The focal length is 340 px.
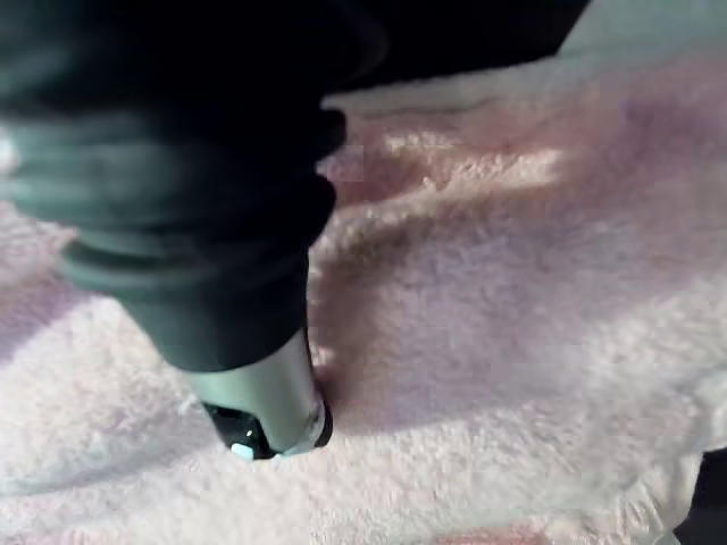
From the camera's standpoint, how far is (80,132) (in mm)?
87

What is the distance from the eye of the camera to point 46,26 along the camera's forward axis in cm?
7.0

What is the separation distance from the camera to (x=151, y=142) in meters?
0.090

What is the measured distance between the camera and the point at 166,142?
90 millimetres

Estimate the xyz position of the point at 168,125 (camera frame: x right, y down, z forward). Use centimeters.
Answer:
(-4.8, -4.1, 8.8)

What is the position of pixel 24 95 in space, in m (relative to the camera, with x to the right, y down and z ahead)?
(-0.078, -0.045, 0.079)

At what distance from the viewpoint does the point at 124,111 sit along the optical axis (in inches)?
3.31

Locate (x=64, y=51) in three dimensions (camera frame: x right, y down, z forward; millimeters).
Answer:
(-63, -51, 73)

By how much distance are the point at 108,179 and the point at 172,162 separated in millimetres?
19

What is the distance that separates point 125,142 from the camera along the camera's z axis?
89 millimetres

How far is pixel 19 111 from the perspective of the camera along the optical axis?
0.271 ft

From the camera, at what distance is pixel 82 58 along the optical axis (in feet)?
0.246

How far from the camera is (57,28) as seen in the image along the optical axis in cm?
7.1

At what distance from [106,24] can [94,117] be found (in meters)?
0.022
